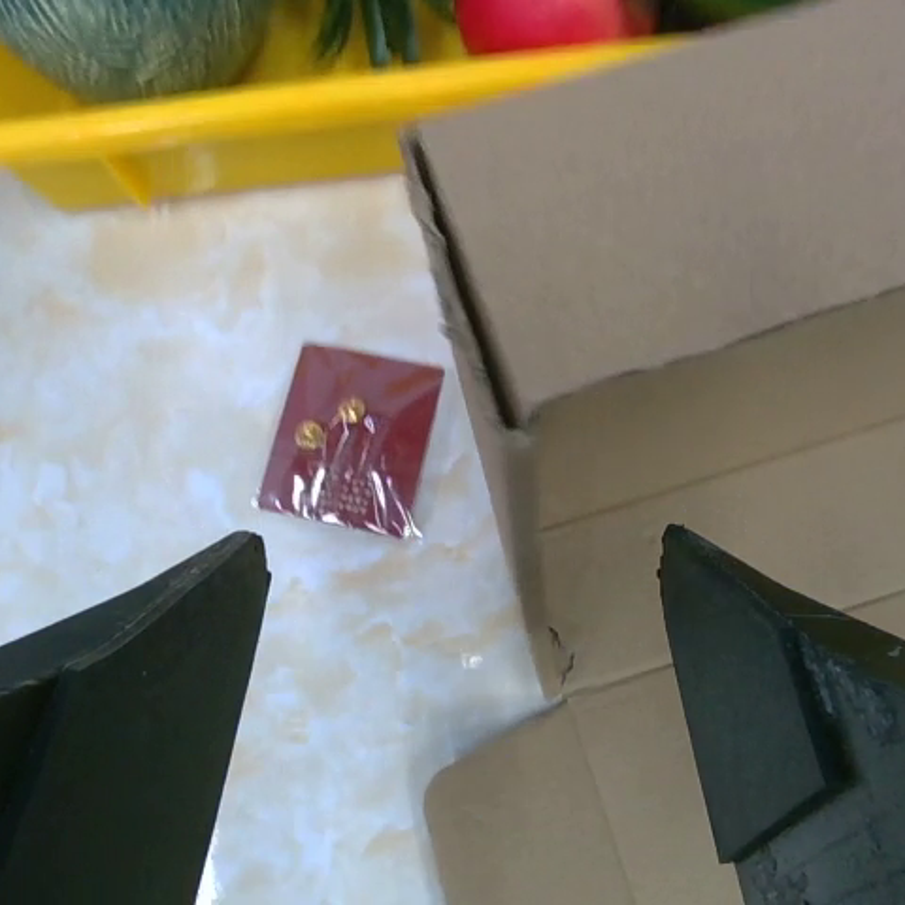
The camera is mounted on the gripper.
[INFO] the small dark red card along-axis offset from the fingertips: 4.1 in
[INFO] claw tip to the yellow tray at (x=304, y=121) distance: 7.4 in
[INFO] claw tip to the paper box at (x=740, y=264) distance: 3.1 in
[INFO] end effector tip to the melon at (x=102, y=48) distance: 9.2 in
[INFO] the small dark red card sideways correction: Left: 1.6 in
